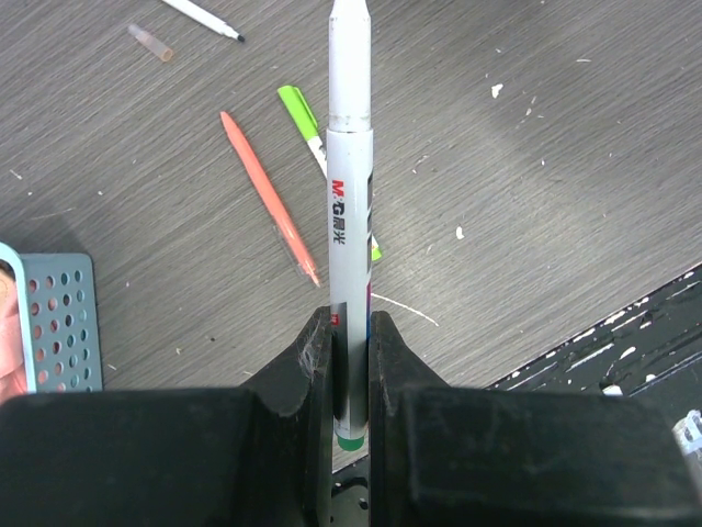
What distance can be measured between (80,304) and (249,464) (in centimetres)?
32.6

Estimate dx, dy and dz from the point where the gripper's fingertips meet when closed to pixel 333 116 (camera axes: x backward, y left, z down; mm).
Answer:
(54, 2, -50)

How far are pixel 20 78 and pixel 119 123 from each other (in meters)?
0.08

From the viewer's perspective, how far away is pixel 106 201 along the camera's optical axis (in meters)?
0.33

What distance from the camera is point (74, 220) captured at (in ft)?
1.08

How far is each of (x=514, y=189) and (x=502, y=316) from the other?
3.80 inches

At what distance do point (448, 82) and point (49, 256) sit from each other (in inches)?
11.88

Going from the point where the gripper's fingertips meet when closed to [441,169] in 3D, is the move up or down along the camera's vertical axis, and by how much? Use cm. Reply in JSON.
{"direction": "up", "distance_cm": 8.8}

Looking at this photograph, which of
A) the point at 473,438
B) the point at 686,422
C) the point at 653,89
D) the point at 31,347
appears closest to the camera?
the point at 473,438

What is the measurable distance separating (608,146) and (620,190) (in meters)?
0.03

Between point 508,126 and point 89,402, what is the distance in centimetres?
33.0

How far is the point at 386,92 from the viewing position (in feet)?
1.03

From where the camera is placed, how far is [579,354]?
13.03 inches

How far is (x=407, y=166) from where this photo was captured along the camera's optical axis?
31.9 cm

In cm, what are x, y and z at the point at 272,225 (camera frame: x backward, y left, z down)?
(-32.6, 6.0, -3.0)

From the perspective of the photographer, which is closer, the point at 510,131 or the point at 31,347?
the point at 31,347

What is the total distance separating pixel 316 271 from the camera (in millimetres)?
327

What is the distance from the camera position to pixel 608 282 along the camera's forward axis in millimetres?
324

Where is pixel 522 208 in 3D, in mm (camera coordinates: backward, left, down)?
(-320, -128, -43)

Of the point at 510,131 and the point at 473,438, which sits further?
the point at 510,131

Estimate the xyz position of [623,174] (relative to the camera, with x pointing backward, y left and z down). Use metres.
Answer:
(-0.314, -0.201, -0.067)

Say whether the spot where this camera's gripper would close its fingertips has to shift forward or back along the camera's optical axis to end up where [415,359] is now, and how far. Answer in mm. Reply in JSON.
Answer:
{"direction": "back", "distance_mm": 52}

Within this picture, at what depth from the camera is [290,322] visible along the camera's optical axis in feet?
1.10

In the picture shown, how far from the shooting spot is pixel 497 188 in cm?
31.9

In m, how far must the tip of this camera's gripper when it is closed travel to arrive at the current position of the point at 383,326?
0.03

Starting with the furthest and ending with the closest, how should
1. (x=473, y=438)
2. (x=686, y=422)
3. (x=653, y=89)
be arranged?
(x=686, y=422) > (x=653, y=89) > (x=473, y=438)
